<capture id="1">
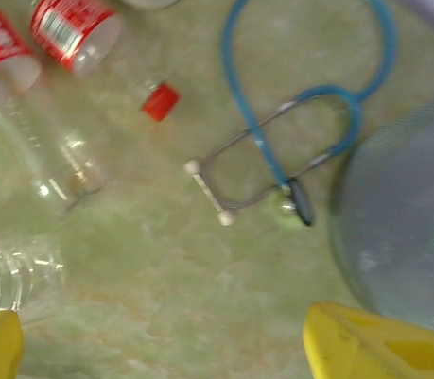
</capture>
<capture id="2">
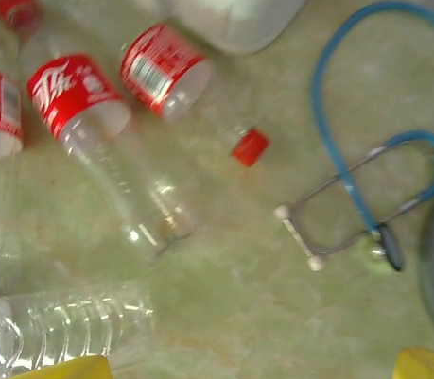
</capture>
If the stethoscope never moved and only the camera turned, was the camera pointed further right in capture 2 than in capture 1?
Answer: no
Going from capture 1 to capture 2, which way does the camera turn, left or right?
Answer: left
